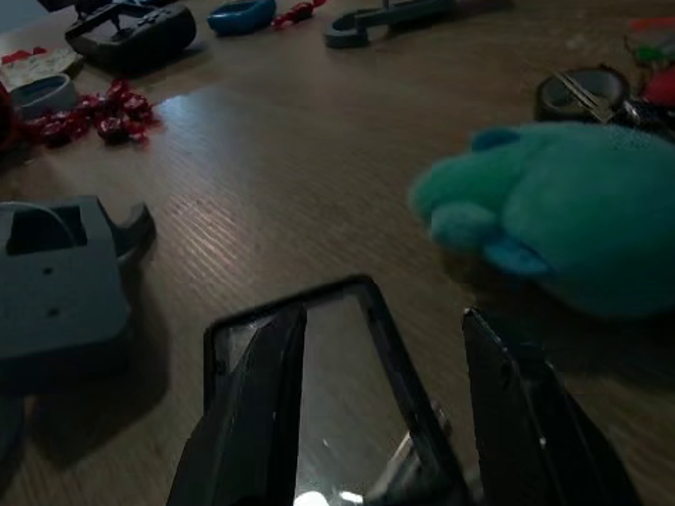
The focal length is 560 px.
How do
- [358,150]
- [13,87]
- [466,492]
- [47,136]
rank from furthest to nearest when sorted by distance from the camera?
[13,87] → [47,136] → [358,150] → [466,492]

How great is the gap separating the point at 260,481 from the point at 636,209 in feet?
0.412

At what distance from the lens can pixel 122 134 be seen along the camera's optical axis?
39.8 centimetres

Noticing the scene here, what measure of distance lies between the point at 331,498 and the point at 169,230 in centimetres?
17.6

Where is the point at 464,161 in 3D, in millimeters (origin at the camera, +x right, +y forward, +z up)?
(44, 191, 32)

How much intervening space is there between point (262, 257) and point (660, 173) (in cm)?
15.5

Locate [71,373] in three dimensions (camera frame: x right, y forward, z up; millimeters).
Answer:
(-93, 191, -42)

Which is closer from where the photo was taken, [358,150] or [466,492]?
[466,492]

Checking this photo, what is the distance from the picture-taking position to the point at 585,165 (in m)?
0.155

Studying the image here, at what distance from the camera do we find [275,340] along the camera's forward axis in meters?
0.092

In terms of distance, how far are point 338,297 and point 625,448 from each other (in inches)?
4.24

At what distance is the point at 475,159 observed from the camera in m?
0.187

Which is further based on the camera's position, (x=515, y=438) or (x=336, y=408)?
(x=336, y=408)

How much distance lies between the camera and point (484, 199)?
0.174 m

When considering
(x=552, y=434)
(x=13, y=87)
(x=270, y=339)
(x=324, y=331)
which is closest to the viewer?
(x=552, y=434)

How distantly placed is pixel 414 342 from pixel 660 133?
0.127 metres

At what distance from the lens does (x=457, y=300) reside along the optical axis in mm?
193

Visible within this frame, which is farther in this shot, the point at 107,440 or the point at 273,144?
the point at 273,144

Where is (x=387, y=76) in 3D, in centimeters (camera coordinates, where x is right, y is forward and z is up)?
(3.4, 36.9, 11.8)

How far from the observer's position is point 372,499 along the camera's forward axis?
0.142 meters

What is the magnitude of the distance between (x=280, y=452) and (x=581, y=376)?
11.6 cm

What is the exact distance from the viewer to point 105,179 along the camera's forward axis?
0.353 metres

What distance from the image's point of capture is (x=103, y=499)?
16.4 cm
